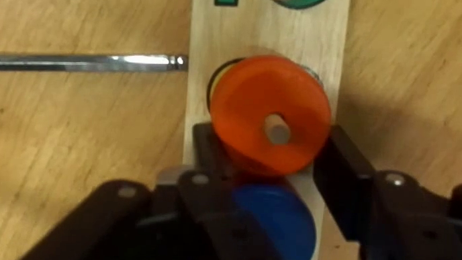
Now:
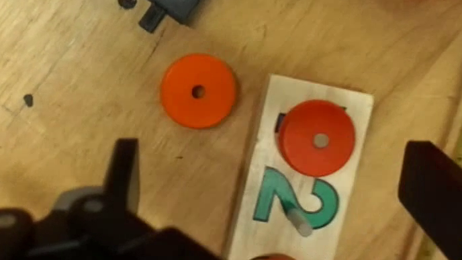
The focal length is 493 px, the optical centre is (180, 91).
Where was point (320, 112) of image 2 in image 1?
out of view
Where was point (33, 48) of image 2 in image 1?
out of view
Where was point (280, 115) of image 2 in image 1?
out of view
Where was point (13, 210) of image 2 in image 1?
on the gripper
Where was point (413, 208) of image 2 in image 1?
on the gripper
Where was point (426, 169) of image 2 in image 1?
on the gripper
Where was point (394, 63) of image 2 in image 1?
out of view
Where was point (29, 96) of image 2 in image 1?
out of view
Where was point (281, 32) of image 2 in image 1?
out of view
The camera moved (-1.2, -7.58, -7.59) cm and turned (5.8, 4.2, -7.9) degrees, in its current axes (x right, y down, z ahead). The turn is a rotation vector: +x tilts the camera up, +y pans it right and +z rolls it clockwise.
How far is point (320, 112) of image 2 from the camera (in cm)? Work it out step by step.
Same point in image 1: out of view, so can't triangulate
Estimated depth ≈ 23.2 cm
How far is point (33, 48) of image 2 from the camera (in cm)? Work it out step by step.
Same point in image 1: out of view, so can't triangulate
Estimated depth ≈ 24.2 cm
